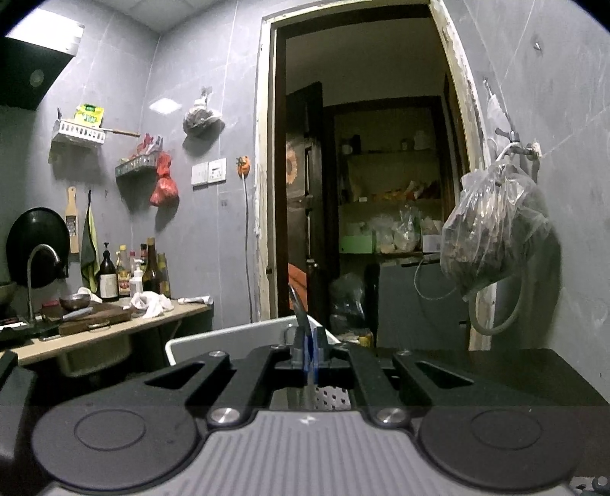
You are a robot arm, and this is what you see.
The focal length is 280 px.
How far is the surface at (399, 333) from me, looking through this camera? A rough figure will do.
around 117 cm
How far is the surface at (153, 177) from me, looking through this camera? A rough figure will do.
around 112 cm
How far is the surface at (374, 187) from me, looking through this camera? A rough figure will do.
around 203 cm
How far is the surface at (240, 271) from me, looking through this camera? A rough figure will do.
around 99 cm
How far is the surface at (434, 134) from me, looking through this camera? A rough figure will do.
around 181 cm
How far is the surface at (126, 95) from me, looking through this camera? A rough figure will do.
around 104 cm
